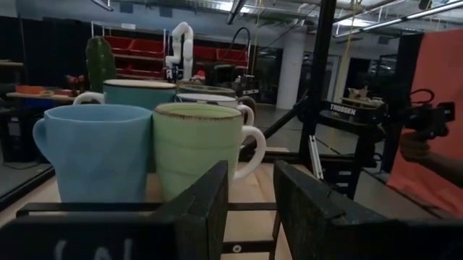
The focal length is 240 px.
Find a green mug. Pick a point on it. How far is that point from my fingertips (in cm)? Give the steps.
Where the fingertips would meet: at (254, 173), depth ~ 11.0 cm
Green mug: at (196, 147), depth ~ 20.1 cm
Forward = object depth - fingertip depth = 20.1 - 11.0 = 9.1 cm
Right of the fingertips ~ -4.2 cm
Down from the fingertips ~ -0.6 cm
Total distance = sqrt(forward**2 + right**2 + down**2) = sqrt(9.1**2 + (-4.2)**2 + (-0.6)**2) = 10.0 cm
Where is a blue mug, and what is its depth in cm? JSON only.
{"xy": [98, 152], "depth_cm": 18.8}
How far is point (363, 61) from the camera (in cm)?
503.0
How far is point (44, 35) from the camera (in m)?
4.043
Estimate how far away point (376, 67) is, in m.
5.066
